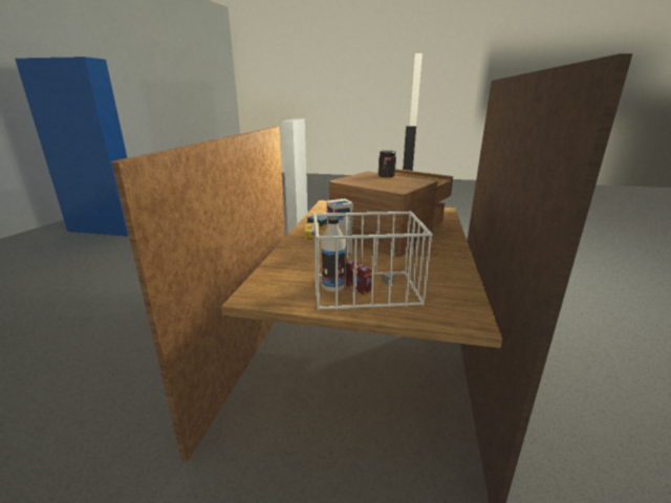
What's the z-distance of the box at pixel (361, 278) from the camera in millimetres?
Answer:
Around 1046 mm
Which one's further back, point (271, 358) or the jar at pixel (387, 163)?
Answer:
Point (271, 358)
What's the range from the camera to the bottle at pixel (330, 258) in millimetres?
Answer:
Around 1037 mm
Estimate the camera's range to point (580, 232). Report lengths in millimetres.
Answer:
Around 734 mm
